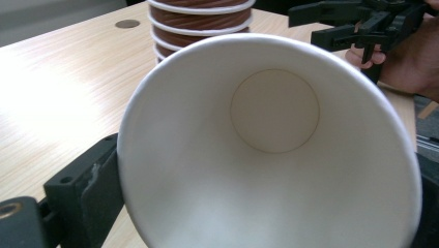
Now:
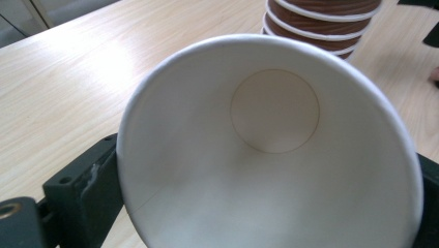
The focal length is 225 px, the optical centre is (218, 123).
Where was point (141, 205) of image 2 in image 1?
moved
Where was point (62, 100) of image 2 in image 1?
out of view
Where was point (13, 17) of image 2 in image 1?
out of view
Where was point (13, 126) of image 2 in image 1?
out of view
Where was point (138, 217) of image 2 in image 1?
moved
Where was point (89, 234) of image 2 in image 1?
on the gripper
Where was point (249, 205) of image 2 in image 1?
hidden
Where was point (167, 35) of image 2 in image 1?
[83, 64]
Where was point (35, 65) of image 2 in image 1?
out of view
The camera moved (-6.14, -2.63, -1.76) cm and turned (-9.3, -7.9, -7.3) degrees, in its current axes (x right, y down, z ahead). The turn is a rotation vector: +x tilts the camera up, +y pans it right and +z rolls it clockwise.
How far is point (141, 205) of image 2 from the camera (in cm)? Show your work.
In image 1: it moved, so can't triangulate
Depth by eye ≈ 7.4 cm
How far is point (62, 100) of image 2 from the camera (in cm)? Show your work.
In image 1: out of view, so can't triangulate
Depth by eye ≈ 27.6 cm
